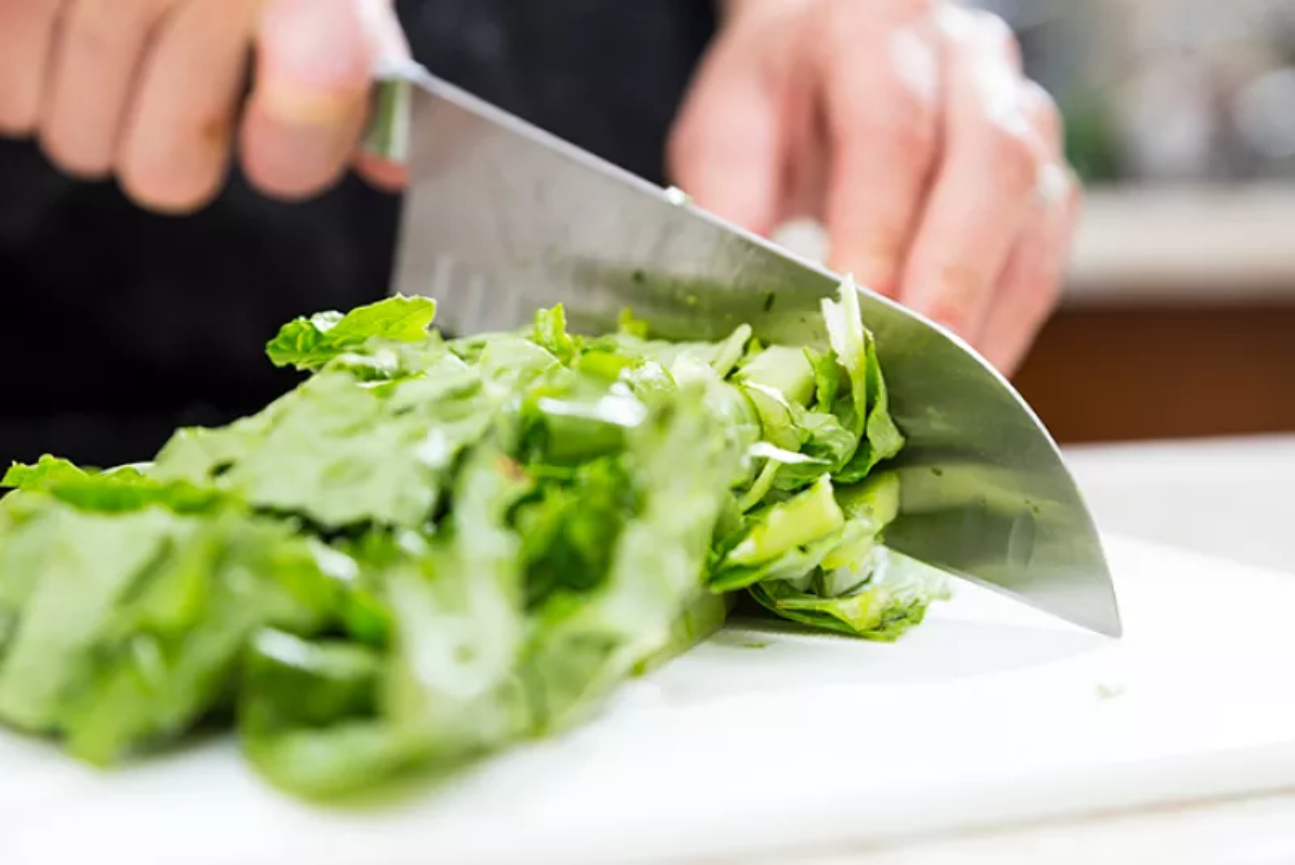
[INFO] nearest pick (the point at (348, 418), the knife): point at (348, 418)
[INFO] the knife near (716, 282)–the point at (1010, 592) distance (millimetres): 89
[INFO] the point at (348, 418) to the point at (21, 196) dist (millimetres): 280
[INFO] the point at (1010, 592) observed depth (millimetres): 392
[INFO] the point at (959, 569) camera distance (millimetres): 398
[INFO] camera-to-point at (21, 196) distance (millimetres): 585
